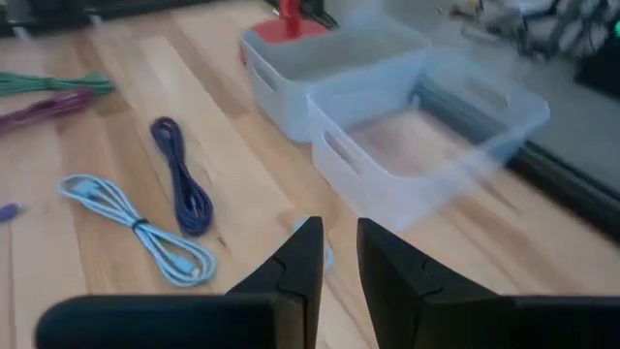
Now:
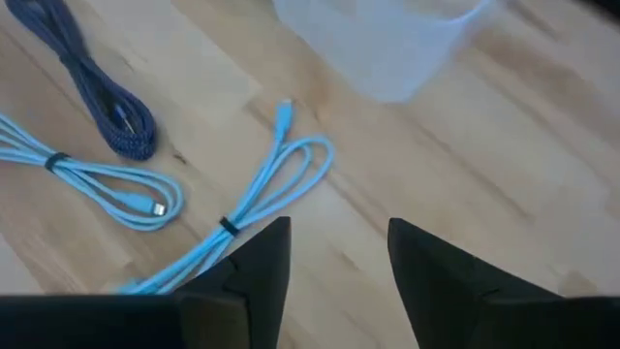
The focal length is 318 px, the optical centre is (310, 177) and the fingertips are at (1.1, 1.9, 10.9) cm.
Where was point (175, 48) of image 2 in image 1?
[241, 171]
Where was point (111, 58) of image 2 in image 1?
[197, 169]
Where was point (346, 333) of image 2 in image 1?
out of view
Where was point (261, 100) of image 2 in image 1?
[290, 215]
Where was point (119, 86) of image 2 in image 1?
[198, 185]
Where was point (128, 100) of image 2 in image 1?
[200, 194]
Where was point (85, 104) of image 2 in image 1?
[173, 193]
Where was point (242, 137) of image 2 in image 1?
[269, 236]
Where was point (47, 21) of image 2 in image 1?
[169, 141]
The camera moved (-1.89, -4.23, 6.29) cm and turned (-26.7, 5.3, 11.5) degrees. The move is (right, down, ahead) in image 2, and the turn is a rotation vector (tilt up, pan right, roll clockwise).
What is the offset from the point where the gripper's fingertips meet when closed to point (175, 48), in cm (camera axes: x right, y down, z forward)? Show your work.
Match in image 1: (241, 171)
Lens distortion: small
Corrected for the turn = (241, 171) rotated by (26.7, -5.3, -11.5) degrees = (183, 29)
Shift in y = 29 - 48 = -19 px
Pixels from centre = 29 - 177 = -148 px
Depth = (focal length · move down - pixels from centre · move ahead) / shift = (318 · (-4.23) - (-148) · 6.29) / (-19) = (-1345.14 - (-930.92)) / (-19) = -414.22 / (-19) = 21.8 cm
Right of the camera = (x - centre x) · depth / focal length = (175 - 310) · 21.8 / 318 = -9.3 cm
Down from the camera = (y - centre y) · depth / focal length = (48 - 177) · 21.8 / 318 = -8.8 cm
Offset = (right, down, depth) - fingertips = (-9.3, -8.8, 21.8) - (1.1, 1.9, 10.9) = (-10.4, -10.7, 10.9) cm
Between the fingers? no
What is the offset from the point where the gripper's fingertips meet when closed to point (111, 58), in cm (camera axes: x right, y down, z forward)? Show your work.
Match in image 1: (197, 169)
Lens distortion: small, but the parallax is too slight for a reliable depth
Depth by eye ≈ 21.7 cm
Right of the camera = (x - centre x) · depth / focal length = (111 - 310) · 21.7 / 318 = -13.6 cm
Down from the camera = (y - centre y) · depth / focal length = (58 - 177) · 21.7 / 318 = -8.1 cm
Offset = (right, down, depth) - fingertips = (-13.6, -8.1, 21.7) - (1.1, 1.9, 10.9) = (-14.7, -10.0, 10.8) cm
Between the fingers? no
